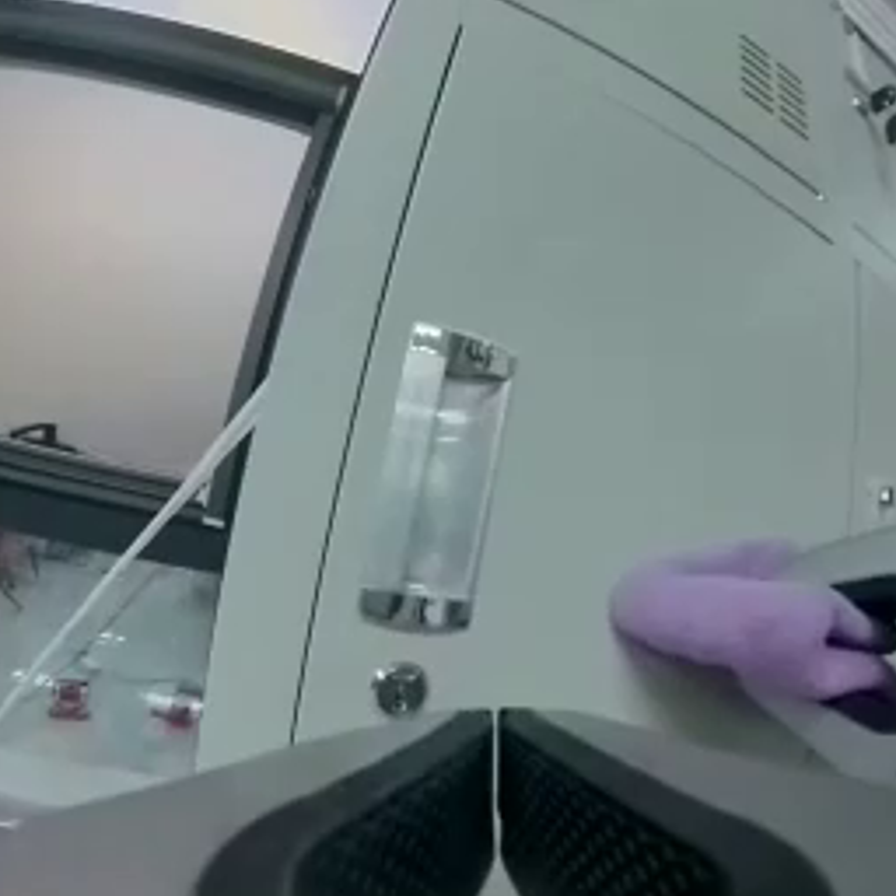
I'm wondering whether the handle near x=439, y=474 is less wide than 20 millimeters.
No

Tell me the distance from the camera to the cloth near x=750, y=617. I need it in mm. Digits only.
160

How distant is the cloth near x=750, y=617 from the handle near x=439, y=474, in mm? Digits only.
117

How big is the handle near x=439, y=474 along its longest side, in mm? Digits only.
109

